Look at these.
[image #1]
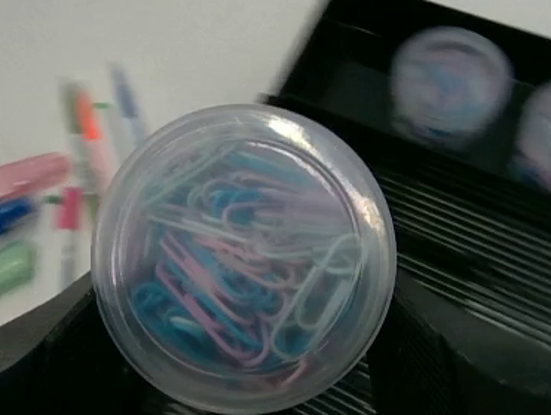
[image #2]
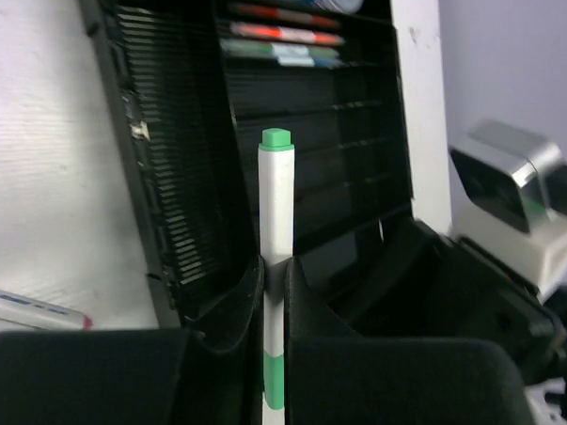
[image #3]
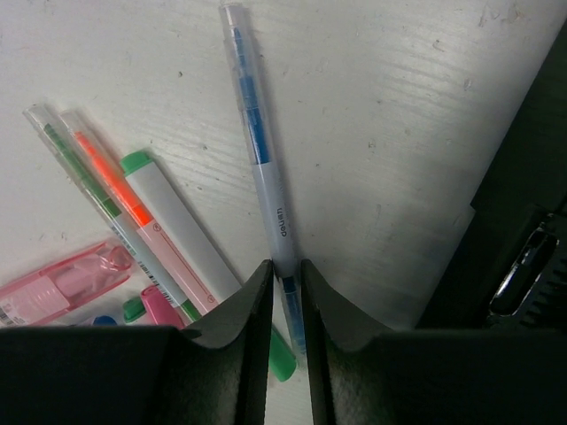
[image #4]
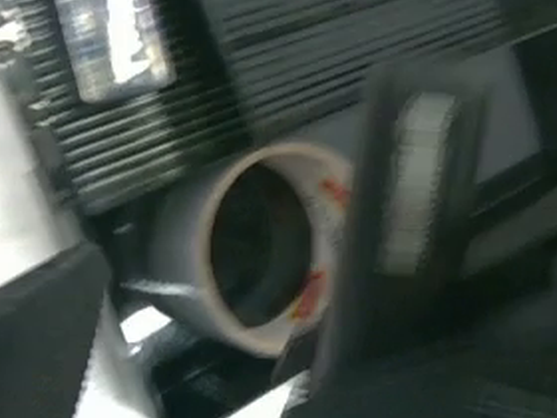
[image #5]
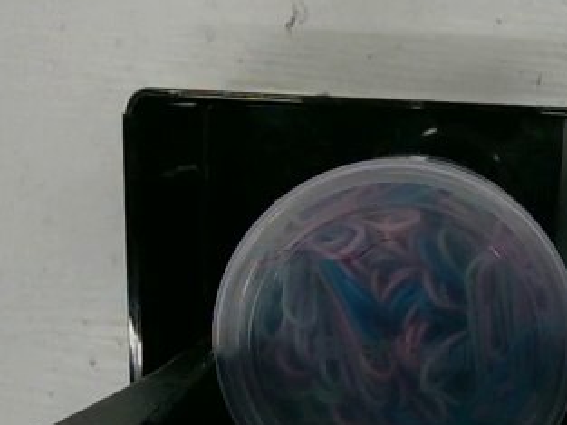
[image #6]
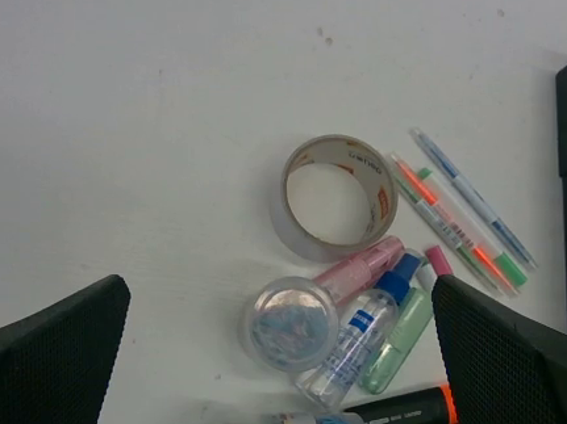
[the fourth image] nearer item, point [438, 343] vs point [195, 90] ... point [438, 343]
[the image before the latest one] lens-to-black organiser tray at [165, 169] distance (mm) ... 211
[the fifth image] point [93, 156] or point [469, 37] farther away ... point [93, 156]
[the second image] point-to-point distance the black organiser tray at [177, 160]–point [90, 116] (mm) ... 65
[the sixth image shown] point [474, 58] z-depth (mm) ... 462
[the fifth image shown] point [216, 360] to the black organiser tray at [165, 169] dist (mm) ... 99
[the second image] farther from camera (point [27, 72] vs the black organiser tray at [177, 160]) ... black organiser tray at [177, 160]
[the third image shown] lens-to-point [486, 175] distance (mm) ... 124
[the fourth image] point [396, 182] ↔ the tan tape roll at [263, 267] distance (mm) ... 207
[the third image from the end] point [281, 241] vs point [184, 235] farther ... point [281, 241]
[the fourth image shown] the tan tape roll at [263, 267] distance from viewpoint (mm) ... 353
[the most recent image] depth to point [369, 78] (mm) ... 435
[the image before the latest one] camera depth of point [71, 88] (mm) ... 256
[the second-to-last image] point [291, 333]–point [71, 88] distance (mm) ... 165
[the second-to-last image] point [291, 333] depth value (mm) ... 122
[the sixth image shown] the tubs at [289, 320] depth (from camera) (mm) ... 316
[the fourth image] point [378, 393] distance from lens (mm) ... 162
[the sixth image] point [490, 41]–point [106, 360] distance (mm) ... 456
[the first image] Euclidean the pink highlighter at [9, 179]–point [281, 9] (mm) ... 227
